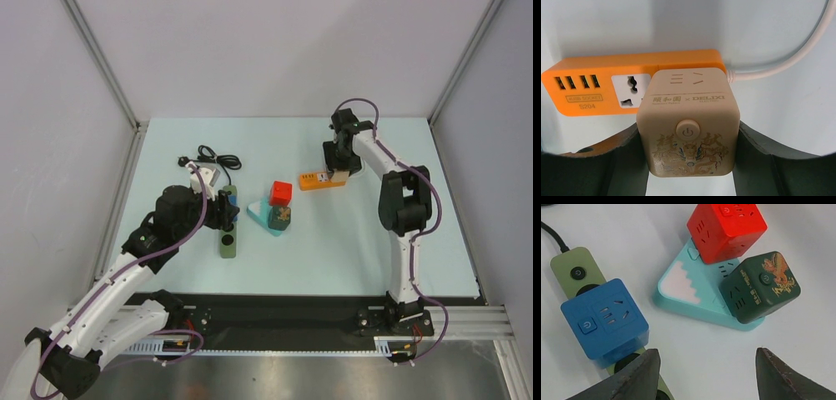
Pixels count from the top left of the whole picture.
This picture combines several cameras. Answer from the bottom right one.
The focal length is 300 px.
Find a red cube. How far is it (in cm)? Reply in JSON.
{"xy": [726, 225], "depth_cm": 31.1}
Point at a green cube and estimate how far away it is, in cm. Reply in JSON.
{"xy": [759, 288], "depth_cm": 30.0}
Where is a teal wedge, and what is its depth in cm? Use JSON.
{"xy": [674, 296], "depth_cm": 33.7}
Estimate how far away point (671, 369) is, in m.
0.35
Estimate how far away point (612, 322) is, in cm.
26.7
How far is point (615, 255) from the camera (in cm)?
37.8
